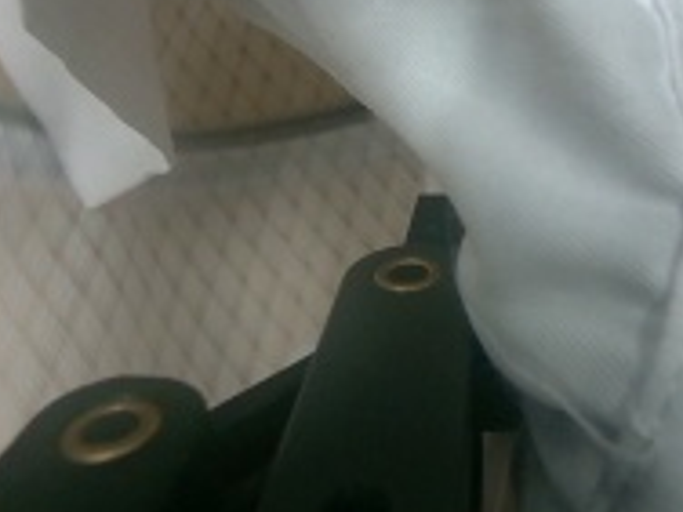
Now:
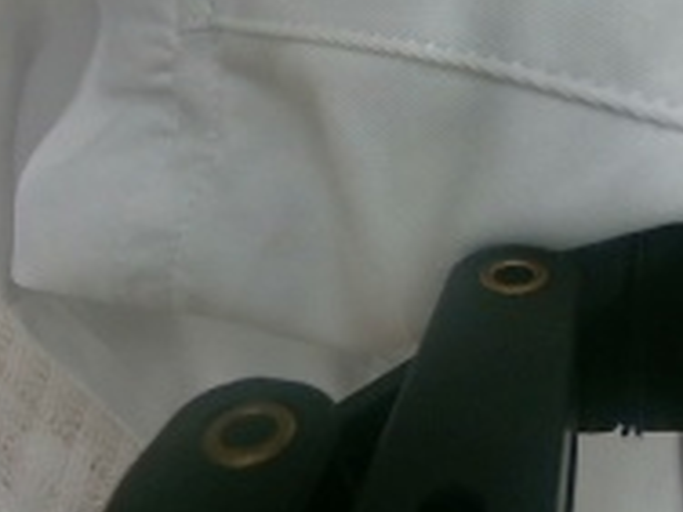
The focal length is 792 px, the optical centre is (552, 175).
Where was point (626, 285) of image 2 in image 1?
moved
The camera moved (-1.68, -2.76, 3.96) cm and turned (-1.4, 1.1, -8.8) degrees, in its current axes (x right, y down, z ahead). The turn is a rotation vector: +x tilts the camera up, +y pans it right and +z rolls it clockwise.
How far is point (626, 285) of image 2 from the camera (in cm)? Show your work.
In image 1: it moved, so can't triangulate
Depth ≈ 7.0 cm
